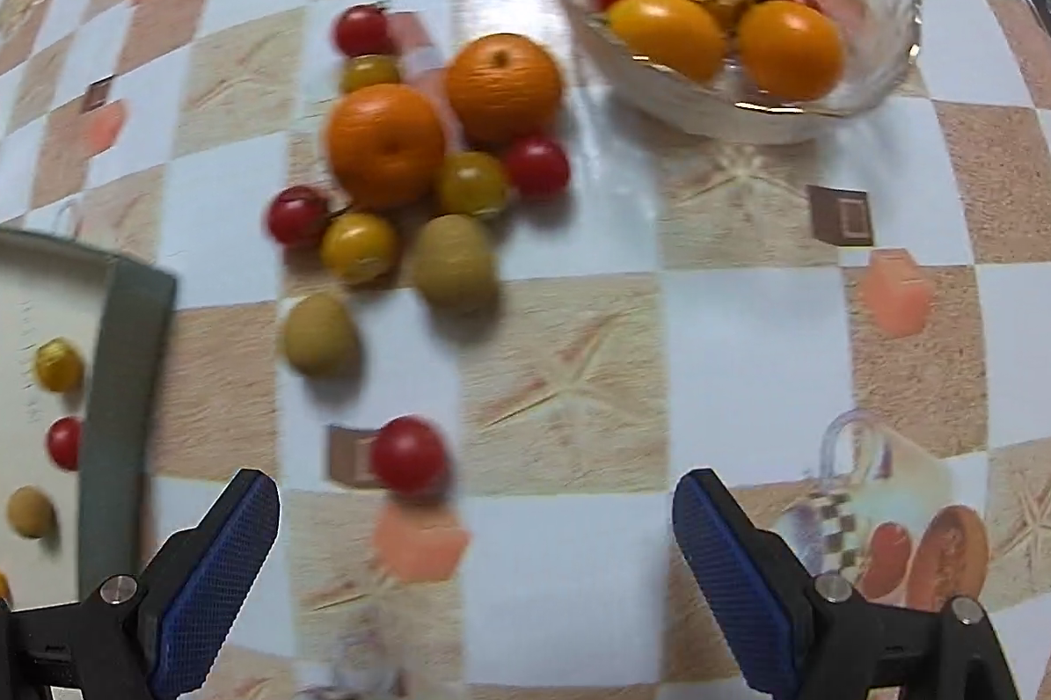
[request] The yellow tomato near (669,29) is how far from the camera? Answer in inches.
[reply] 5.1 inches
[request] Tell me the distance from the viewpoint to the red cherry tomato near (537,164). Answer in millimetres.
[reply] 152 millimetres
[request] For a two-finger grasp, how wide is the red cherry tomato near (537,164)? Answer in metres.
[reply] 0.018 metres
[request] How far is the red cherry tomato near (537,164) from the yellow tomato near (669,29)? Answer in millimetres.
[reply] 57 millimetres
